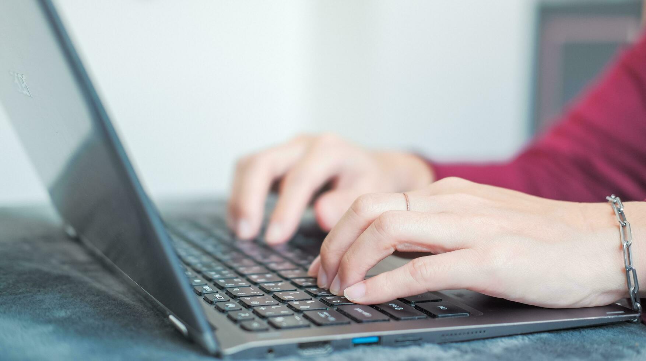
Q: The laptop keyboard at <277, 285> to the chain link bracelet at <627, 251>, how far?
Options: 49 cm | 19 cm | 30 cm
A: 19 cm
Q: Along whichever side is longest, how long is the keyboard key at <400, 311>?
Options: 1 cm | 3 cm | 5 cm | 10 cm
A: 3 cm
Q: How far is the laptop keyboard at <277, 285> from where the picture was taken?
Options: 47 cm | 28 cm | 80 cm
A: 47 cm
